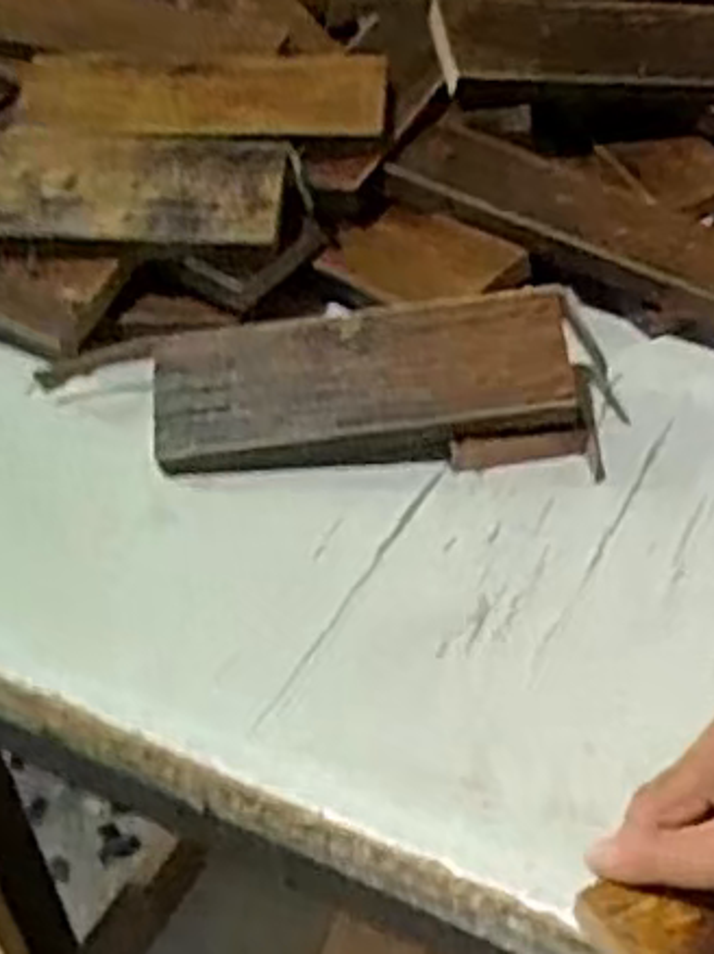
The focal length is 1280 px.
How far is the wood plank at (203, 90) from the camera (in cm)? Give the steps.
Opposite edges: (19, 94), (387, 94)
True span ~ 18.5 cm
Apparent span = 387 - 19 = 368 px
Depth = focal length * true span / apparent span = 1280 * 18.5 / 368 = 64.3 cm
